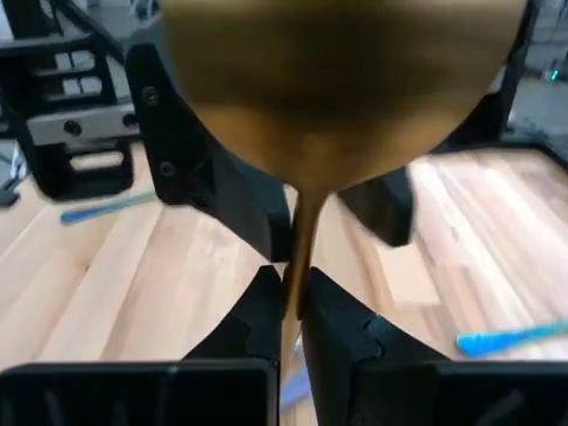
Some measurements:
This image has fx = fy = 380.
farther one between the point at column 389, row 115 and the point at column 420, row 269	The point at column 420, row 269.
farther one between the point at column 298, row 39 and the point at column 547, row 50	The point at column 547, row 50.
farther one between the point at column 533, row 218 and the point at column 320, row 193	The point at column 533, row 218.
